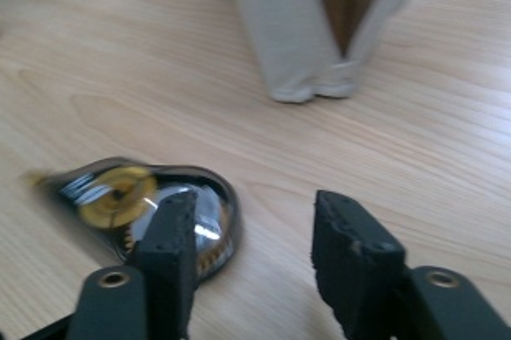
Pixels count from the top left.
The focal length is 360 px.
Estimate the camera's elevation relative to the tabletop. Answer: 121 mm
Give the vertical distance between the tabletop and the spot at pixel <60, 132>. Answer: 0 mm
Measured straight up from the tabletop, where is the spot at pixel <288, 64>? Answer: 25 mm
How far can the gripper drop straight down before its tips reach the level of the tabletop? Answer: 25 mm
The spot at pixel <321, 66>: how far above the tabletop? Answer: 21 mm
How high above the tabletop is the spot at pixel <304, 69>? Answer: 21 mm
